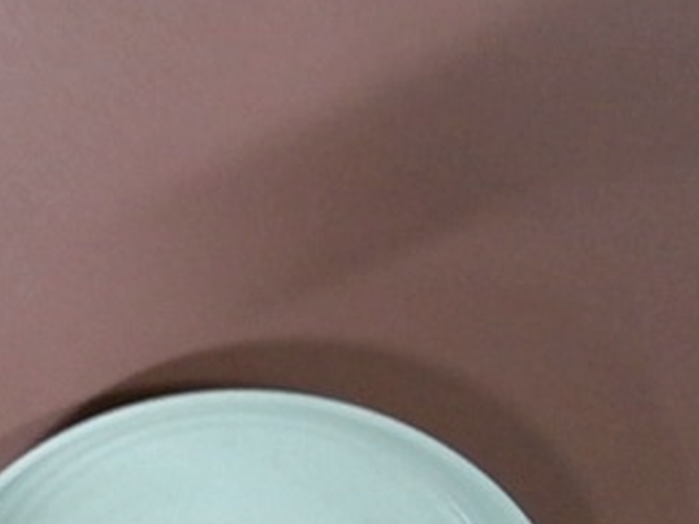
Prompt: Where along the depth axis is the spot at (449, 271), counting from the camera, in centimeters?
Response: About 29.6 centimeters.

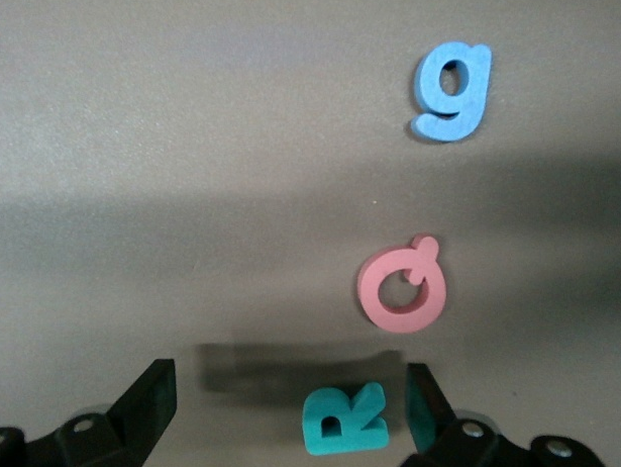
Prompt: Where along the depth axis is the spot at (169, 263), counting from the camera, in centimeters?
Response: About 15.2 centimeters.

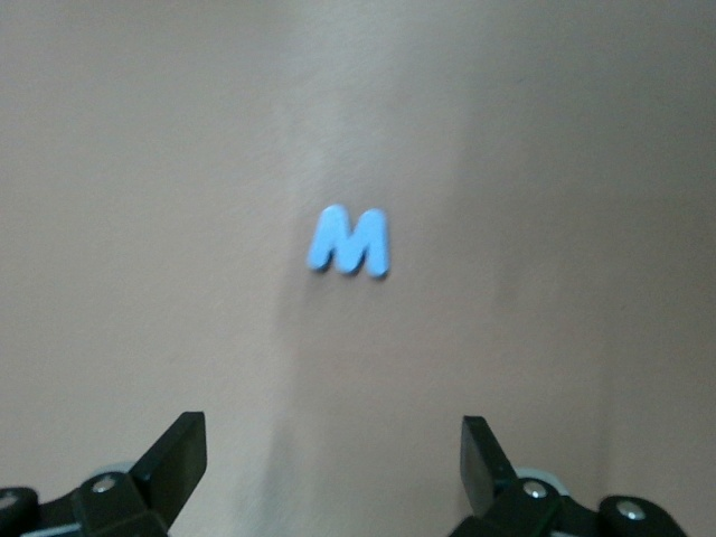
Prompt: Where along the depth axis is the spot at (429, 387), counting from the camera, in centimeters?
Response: About 20.8 centimeters.

